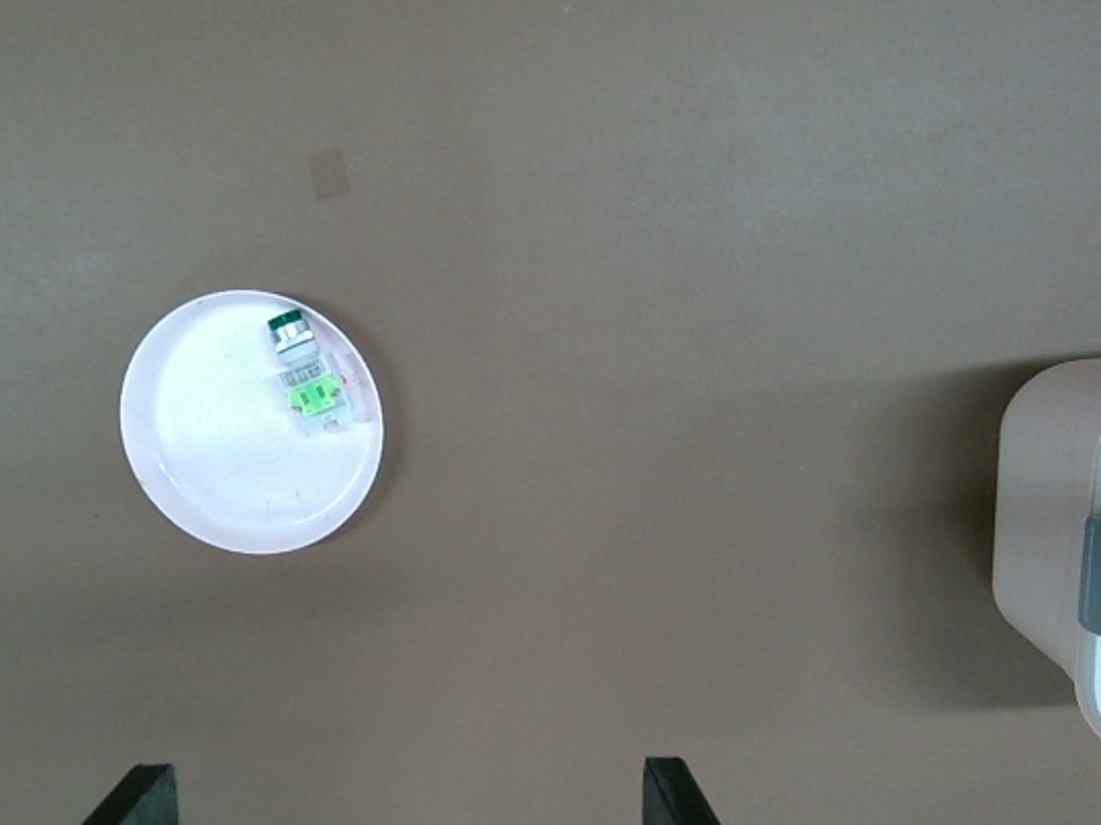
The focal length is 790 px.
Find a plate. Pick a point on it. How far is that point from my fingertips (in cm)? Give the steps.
Where the fingertips would meet: at (416, 777), depth ~ 16.4 cm
Plate: at (225, 460), depth ~ 57.2 cm
Ahead = object depth - fingertip depth = 57.2 - 16.4 = 40.8 cm
Right of the fingertips ~ -16.3 cm
Down from the fingertips ~ -7.5 cm
Straight-line distance = sqrt(ahead**2 + right**2 + down**2) = sqrt(40.8**2 + (-16.3)**2 + (-7.5)**2) = 44.6 cm
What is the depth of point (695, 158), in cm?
51.0
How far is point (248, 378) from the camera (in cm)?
55.6
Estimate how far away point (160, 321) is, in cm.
55.3
